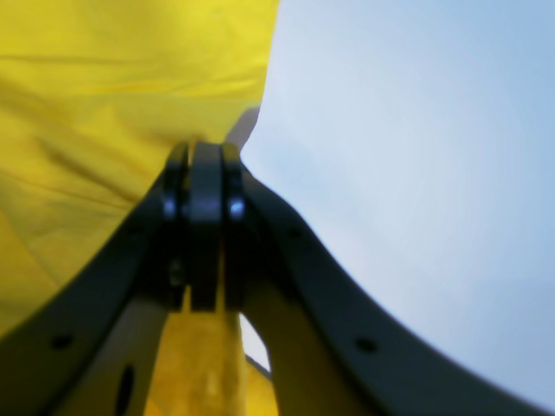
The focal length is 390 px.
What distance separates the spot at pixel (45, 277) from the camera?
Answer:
I'd estimate 15.9 centimetres.
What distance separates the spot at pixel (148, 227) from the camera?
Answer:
I'd estimate 8.3 centimetres.
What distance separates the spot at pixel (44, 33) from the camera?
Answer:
I'd estimate 17.6 centimetres.
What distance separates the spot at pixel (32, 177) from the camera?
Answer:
I'd estimate 15.9 centimetres.
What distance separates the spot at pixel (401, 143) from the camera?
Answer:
I'd estimate 19.7 centimetres.
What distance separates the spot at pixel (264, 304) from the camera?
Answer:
I'd estimate 9.1 centimetres.
